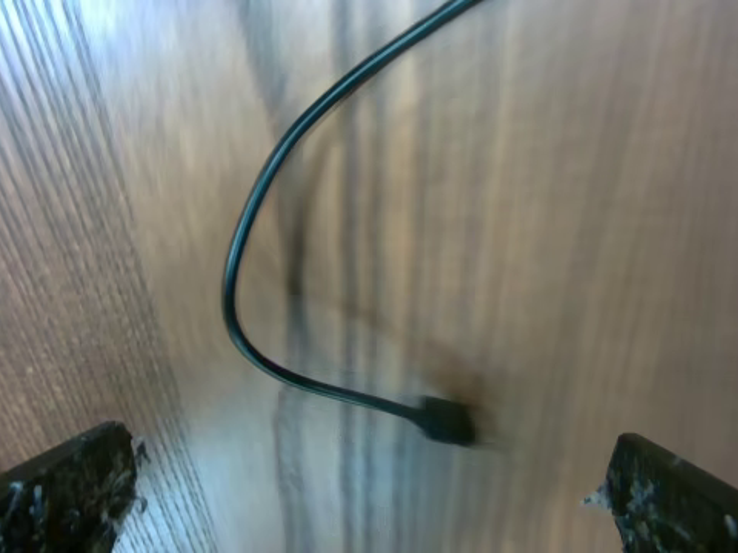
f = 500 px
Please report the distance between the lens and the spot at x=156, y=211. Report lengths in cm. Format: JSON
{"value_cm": 13.6}
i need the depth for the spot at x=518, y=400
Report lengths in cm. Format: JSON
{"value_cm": 16.3}
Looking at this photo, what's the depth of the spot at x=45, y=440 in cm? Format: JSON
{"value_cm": 16.3}
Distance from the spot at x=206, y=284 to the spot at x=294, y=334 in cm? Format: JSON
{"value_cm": 2.9}
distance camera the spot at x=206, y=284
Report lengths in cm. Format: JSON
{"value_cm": 14.5}
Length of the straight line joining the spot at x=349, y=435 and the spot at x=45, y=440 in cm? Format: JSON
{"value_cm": 9.9}
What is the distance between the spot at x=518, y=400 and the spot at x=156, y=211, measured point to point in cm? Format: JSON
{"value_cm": 12.5}
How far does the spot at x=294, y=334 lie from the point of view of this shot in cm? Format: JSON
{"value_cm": 15.1}
